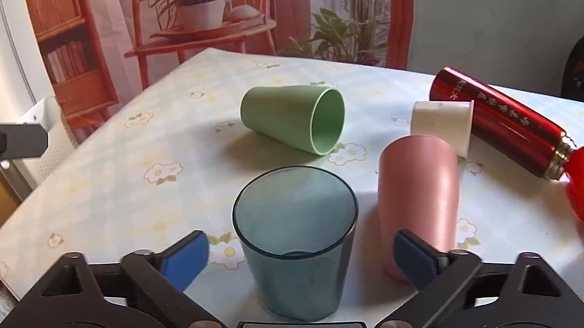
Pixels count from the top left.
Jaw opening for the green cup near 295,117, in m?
Approximately 0.06 m.

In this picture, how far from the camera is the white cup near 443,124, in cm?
Approximately 31 cm.

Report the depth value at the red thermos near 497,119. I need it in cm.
Approximately 32 cm.

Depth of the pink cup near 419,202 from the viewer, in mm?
Approximately 217 mm.

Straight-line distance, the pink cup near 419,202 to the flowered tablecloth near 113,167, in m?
Approximately 0.34 m.

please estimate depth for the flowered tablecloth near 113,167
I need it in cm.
Approximately 35 cm.

